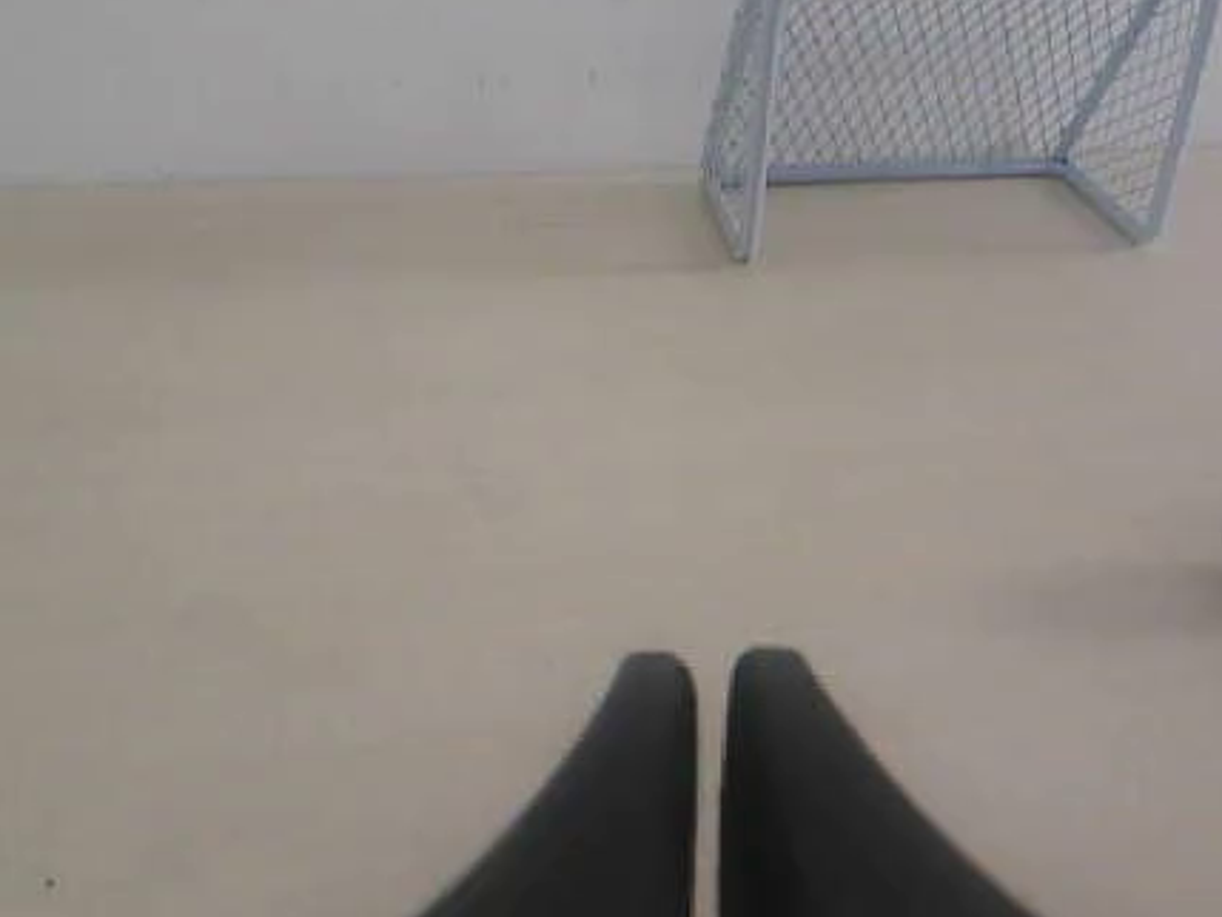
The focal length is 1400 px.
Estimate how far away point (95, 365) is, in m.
0.524
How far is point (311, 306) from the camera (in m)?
0.570
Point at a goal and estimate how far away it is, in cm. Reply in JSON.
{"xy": [932, 69], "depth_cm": 69.2}
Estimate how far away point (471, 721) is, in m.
0.382
